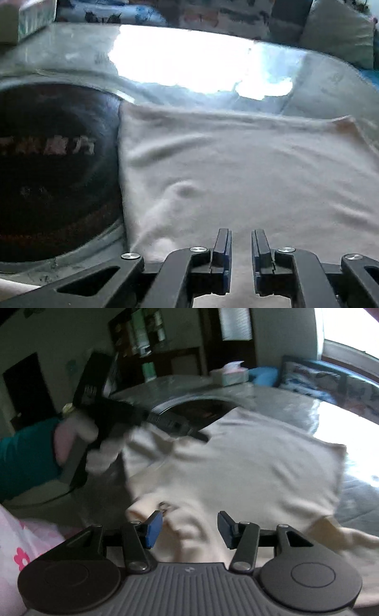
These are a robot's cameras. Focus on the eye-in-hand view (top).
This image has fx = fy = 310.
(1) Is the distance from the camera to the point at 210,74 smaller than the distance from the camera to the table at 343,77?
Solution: Yes
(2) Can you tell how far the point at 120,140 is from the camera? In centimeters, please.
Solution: 26.1 cm or so.
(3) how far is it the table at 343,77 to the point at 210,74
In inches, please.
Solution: 12.6 in or so.
